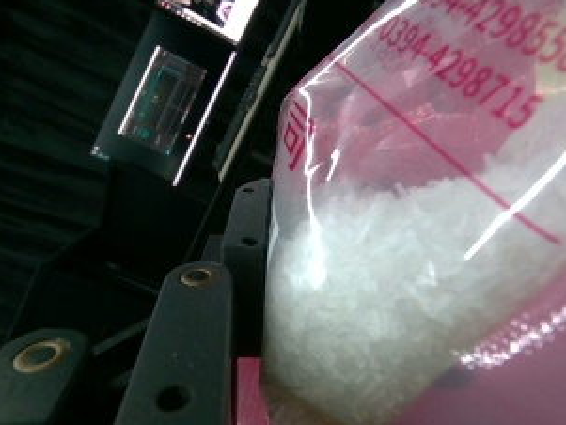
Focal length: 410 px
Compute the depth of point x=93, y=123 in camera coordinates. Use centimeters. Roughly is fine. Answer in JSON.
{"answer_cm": 218}
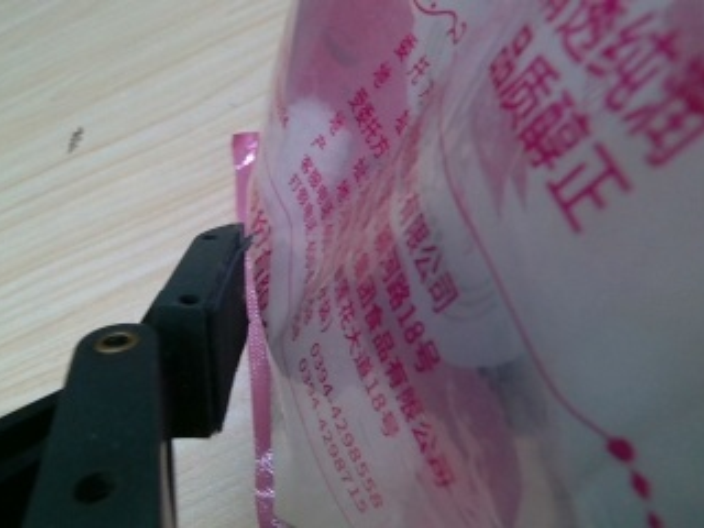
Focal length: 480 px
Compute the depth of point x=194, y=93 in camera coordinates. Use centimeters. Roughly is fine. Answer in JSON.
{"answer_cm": 22}
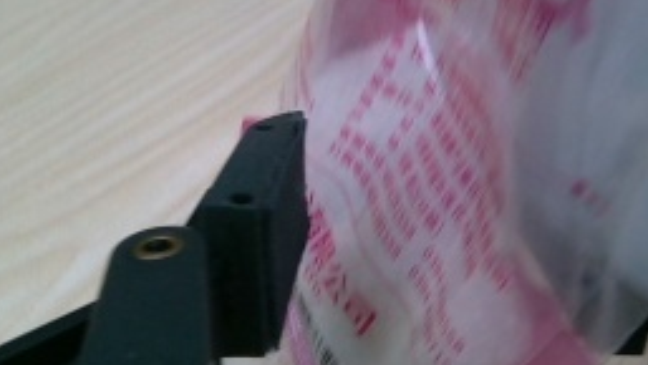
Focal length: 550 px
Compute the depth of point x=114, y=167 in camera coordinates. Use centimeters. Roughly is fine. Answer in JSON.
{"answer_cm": 22}
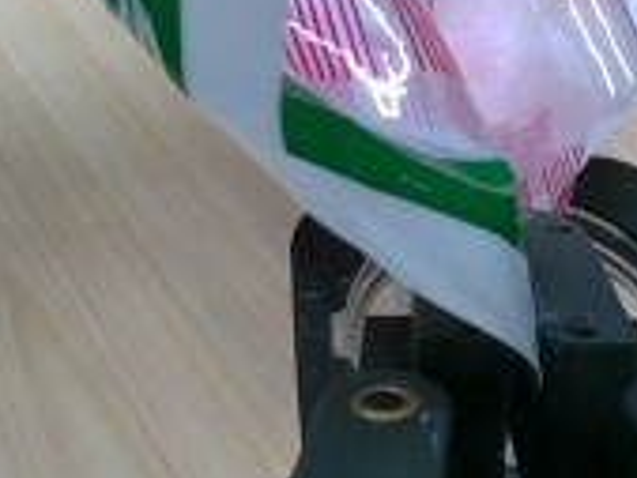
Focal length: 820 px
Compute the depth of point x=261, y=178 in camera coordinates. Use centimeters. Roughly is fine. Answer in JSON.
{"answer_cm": 29}
